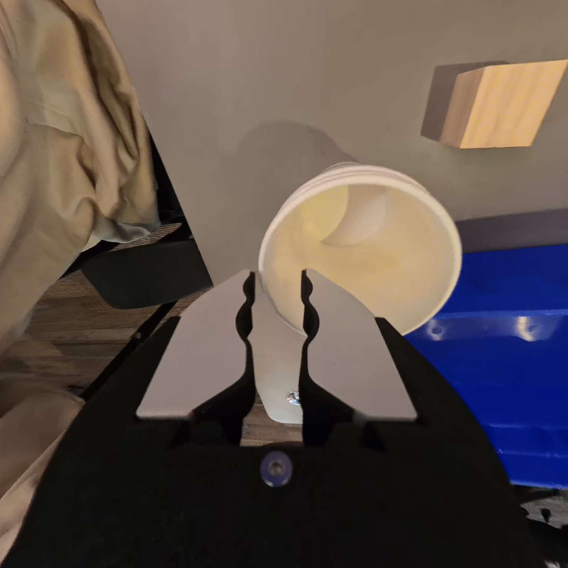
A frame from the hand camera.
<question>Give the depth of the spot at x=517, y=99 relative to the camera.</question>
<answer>I'd estimate 14.7 cm.</answer>
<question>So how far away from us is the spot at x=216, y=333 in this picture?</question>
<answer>Estimated at 8.5 cm.</answer>
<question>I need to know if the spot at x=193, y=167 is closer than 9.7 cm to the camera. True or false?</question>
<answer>False</answer>
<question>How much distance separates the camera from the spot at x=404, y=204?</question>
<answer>Depth: 14.8 cm.</answer>
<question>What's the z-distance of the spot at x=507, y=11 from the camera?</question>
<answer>Somewhere near 15.6 cm.</answer>
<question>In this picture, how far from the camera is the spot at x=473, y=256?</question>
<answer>The camera is 22.5 cm from the spot at x=473, y=256.</answer>
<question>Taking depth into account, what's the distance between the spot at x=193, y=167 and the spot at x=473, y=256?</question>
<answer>approx 25.9 cm</answer>
